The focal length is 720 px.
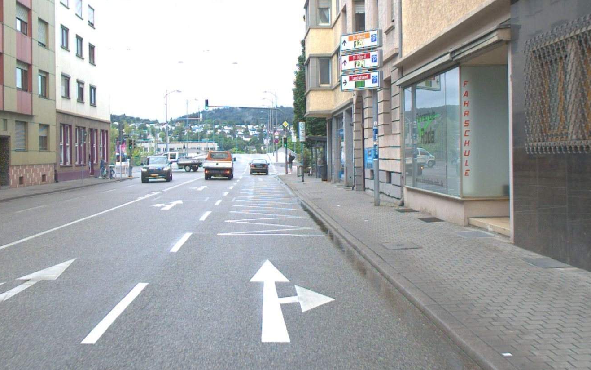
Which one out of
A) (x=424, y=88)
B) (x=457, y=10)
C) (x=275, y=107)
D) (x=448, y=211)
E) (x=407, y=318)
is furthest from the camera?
(x=275, y=107)

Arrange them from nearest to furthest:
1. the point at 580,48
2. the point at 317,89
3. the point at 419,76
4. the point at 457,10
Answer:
the point at 580,48 → the point at 457,10 → the point at 419,76 → the point at 317,89

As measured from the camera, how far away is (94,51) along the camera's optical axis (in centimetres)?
5701

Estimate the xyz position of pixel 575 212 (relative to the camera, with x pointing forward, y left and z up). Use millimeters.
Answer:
(9579, -3657, -339)

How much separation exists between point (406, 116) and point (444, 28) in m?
4.28

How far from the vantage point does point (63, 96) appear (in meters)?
47.1

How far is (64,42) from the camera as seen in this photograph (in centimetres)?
4792

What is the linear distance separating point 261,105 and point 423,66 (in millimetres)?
46153

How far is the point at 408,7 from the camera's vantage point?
1948 centimetres

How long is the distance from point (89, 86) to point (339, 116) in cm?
2411

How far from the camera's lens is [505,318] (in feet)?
23.4

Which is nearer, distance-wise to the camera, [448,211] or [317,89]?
[448,211]

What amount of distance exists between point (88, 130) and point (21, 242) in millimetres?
41856

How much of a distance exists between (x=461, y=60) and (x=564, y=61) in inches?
169

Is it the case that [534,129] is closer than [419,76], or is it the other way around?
[534,129]

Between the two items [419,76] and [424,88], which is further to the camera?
[424,88]

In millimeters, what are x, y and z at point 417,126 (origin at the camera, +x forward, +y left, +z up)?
(21203, -3553, 1626)

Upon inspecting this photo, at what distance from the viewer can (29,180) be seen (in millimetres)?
40378

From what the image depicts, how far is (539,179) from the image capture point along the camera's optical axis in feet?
35.0

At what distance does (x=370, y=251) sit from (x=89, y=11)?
48.5m

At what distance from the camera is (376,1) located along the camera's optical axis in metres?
25.3

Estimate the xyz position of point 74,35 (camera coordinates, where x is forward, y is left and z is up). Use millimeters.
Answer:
(50255, 15536, 10022)

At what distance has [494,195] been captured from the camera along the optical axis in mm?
14640
